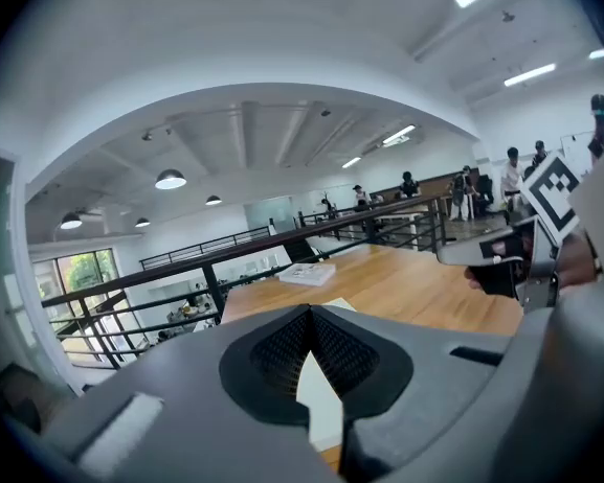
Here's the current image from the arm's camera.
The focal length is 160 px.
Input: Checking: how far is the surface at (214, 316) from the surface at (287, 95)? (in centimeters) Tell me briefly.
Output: Just about 186.7 cm.
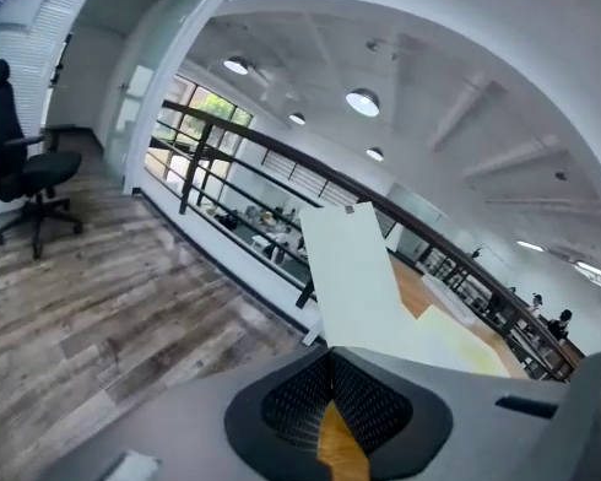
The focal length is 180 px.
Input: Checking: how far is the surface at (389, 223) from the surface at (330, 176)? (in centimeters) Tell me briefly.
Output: Just about 583.0 cm.
